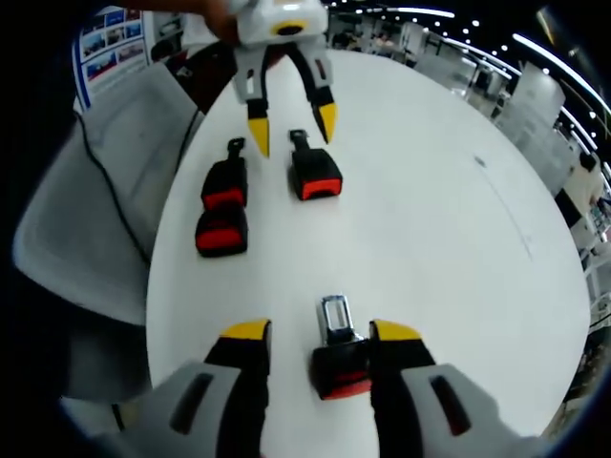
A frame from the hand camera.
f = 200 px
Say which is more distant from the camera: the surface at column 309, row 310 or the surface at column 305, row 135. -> That's the surface at column 305, row 135.
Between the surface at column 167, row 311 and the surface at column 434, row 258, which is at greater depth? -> The surface at column 434, row 258 is farther.
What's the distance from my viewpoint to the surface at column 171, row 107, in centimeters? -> 25.7 cm, roughly.
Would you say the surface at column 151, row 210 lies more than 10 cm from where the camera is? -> Yes
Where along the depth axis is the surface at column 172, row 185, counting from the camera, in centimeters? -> Its depth is about 24.0 cm.
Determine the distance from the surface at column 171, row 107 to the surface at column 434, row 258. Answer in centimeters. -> Around 49.0 cm, point to point.
